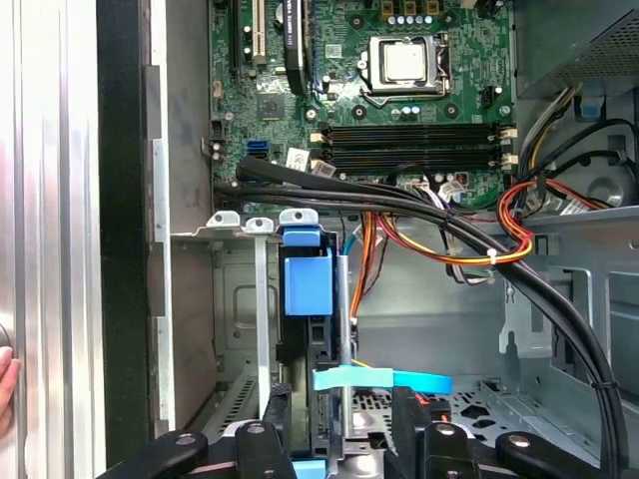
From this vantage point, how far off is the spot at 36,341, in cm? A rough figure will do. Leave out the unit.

34

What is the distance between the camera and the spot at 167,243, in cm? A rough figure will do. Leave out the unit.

17

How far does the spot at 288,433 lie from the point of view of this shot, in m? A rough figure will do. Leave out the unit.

0.13

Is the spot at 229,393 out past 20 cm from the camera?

Yes

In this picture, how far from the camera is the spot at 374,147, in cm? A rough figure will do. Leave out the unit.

32

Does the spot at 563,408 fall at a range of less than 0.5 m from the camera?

Yes

